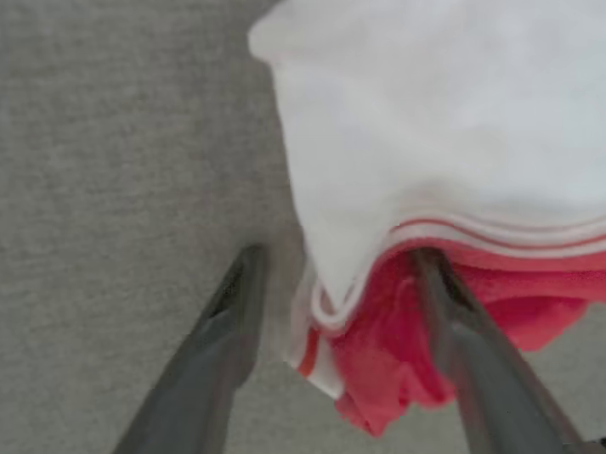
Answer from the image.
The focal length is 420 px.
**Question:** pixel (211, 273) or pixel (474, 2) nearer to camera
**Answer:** Looks like pixel (474, 2).

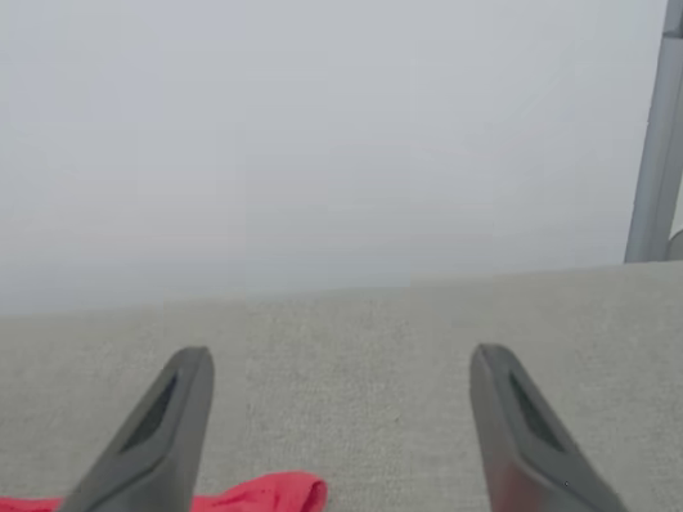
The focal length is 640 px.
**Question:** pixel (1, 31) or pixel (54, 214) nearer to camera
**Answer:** Looks like pixel (1, 31).

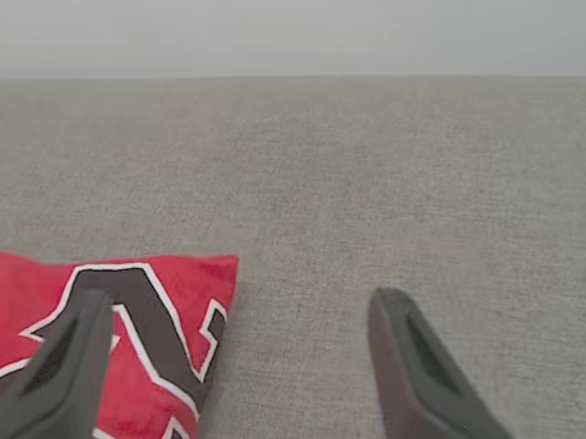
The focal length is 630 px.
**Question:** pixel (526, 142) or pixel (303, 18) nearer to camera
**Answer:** Looks like pixel (526, 142).

